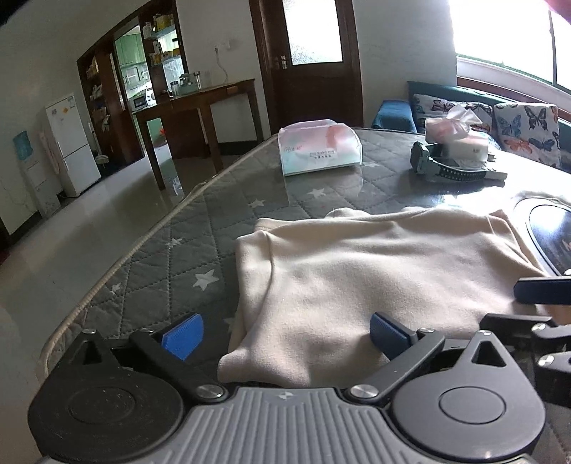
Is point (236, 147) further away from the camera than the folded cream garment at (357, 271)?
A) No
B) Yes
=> B) Yes
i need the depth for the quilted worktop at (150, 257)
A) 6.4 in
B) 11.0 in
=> B) 11.0 in
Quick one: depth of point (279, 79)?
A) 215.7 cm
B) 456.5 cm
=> A) 215.7 cm
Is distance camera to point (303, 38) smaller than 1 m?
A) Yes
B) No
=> B) No
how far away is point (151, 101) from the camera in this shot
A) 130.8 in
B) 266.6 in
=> A) 130.8 in
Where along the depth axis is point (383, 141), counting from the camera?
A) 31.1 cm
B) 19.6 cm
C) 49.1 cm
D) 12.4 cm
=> C) 49.1 cm
